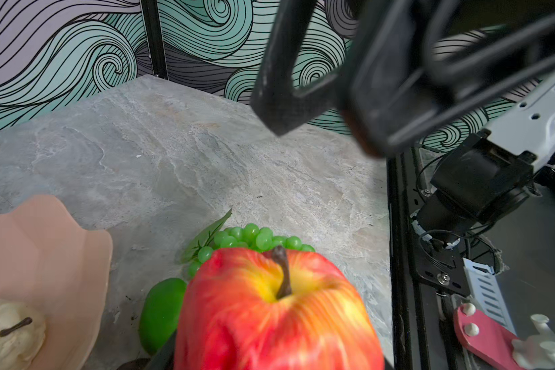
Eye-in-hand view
Identify which of the apple and the salmon-pink fruit bowl at x=24, y=256 is closer to the gripper's fingertips. -> The apple
Is the lime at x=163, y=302 left of the claw? Answer yes or no. -> Yes
In camera depth, does carrying the lime to the apple take it farther from the lens or closer to the lens? -> Closer
